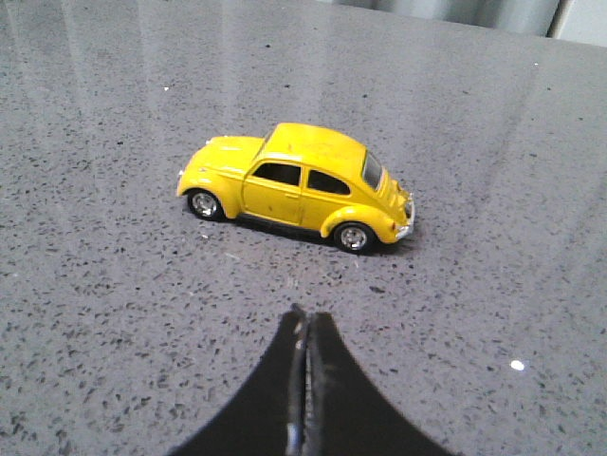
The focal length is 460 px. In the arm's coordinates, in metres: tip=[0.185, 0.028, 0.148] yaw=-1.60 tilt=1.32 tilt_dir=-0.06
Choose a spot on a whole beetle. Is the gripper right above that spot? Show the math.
Whole beetle: pixel (299, 186)
Spot straight below the gripper: (297, 434)
Gap right in the image ≈ -0.001 m
Gap up in the image ≈ 0.093 m
Image right, in the arm's axes = (cos(yaw), sin(yaw)) = (cos(-1.60), sin(-1.60)) = (-0.029, -1.000)
Image up, in the arm's axes = (-sin(yaw), cos(yaw)) = (1.000, -0.029)
Move = gap right × image right + gap up × image up = -0.001 × (-0.029, -1.000) + 0.093 × (1.000, -0.029) = (0.093, -0.002) m
Goal = tip + move = (0.185, 0.028) + (0.093, -0.002) = (0.278, 0.026) m
Distance to move = √(0.093² + (-0.002)²) = 0.093 m
Lined up (within 0.02 m)? 0.093 ≥ 0.02, so no
